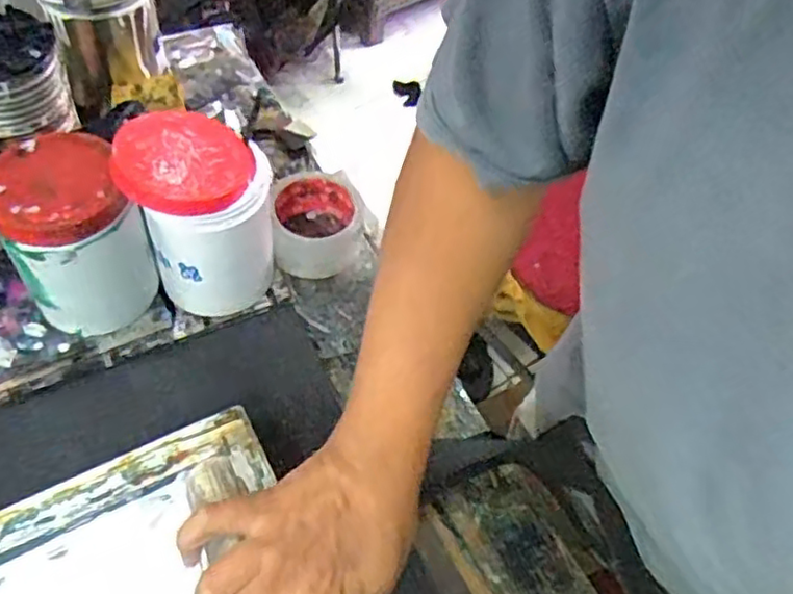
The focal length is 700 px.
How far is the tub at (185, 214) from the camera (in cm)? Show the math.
Opposite edges: (194, 111), (194, 316)
True span ≈ 17.2 cm
Apparent span = 316 - 111 = 205 px
Distance = focal length * true span / apparent span = 700 * 17.2 / 205 = 58.7 cm
